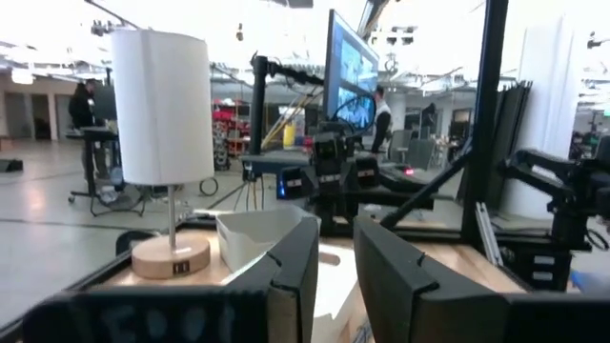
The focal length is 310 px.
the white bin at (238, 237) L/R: Left
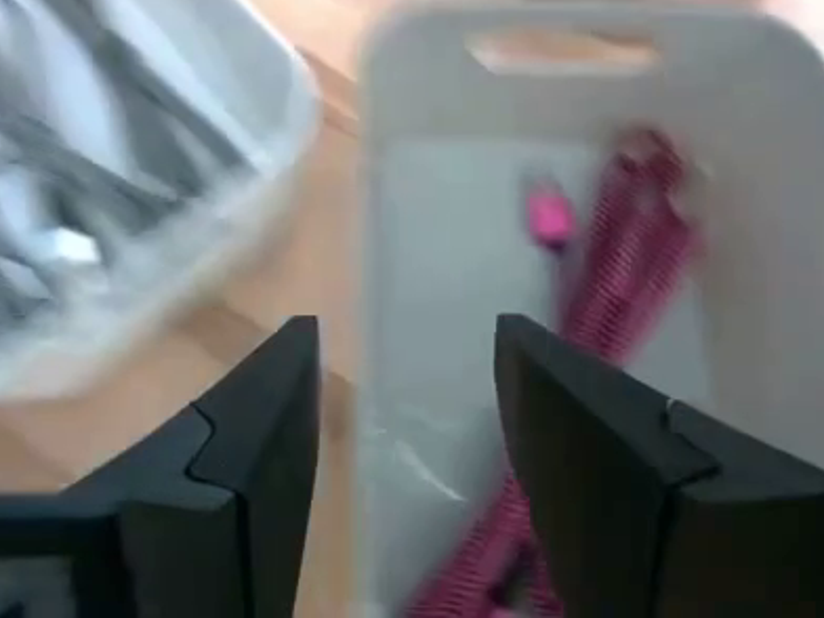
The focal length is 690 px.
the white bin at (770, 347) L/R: Right
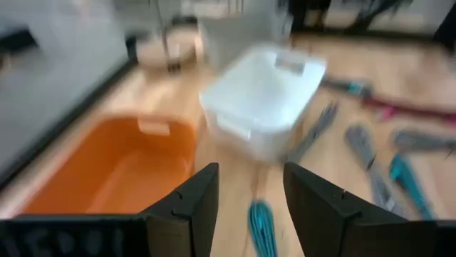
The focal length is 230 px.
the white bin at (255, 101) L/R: Right
